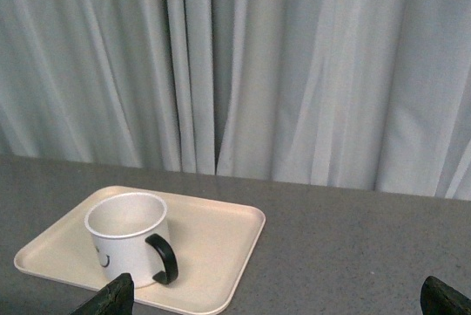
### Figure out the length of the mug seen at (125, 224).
~0.121 m

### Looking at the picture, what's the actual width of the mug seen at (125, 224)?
~0.083 m

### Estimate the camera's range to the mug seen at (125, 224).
~0.458 m

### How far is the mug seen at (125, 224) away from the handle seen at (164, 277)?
~0.098 m

